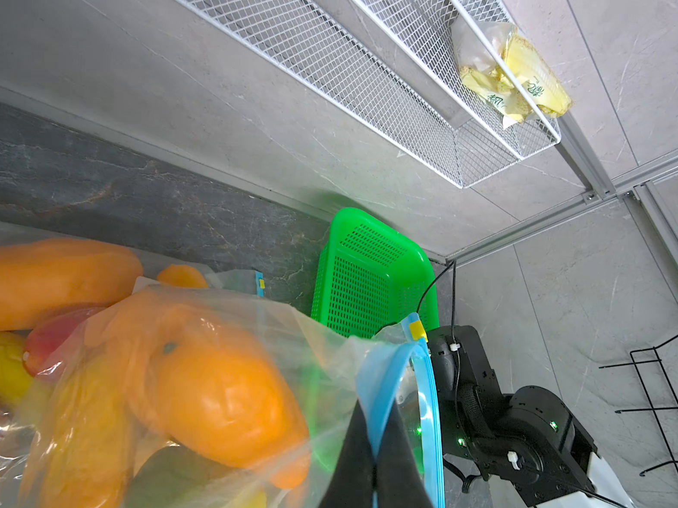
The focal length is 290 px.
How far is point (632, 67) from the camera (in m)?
0.406
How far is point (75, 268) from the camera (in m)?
0.277
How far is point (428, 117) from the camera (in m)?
0.397
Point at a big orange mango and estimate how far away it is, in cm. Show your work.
Position in the image: (72, 272)
Endpoints: (44, 240), (54, 315)
Apparent size = √((54 - 44)² + (315 - 240)²) = 76 px
True size ≈ 6.9 cm
Depth = focal length · true size / apparent size = 290 · 6.9 / 76 = 26.3 cm
